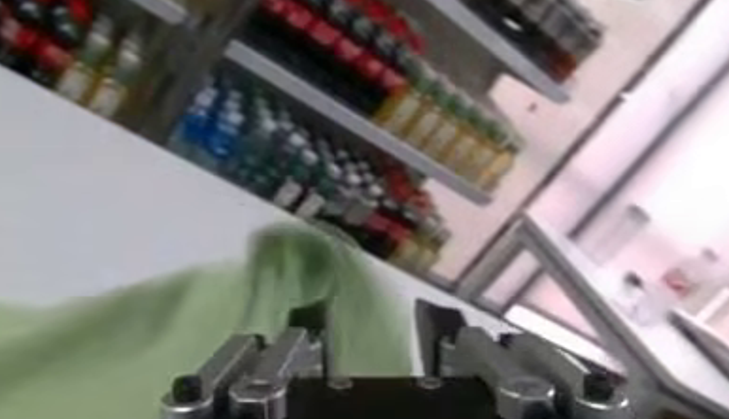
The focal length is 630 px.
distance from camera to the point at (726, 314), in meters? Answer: 3.35
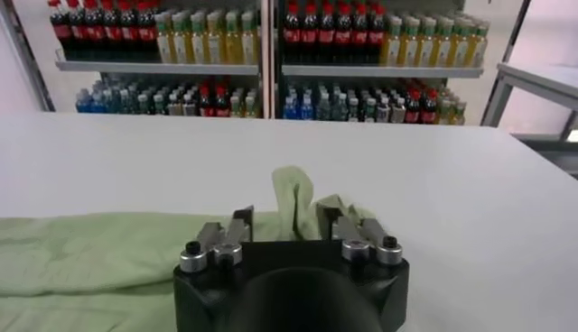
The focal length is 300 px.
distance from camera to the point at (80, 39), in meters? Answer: 1.26
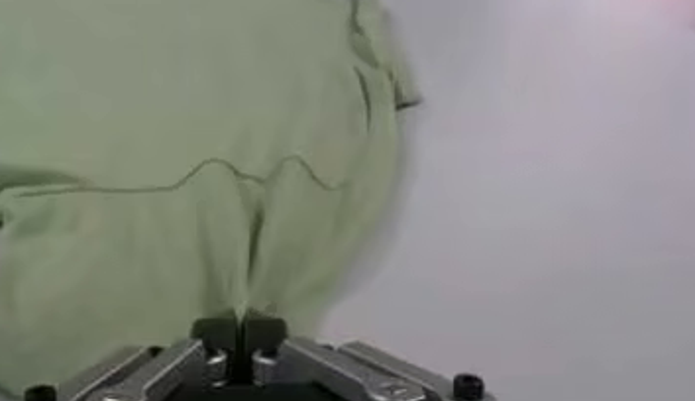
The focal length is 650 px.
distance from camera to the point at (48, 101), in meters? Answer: 0.36
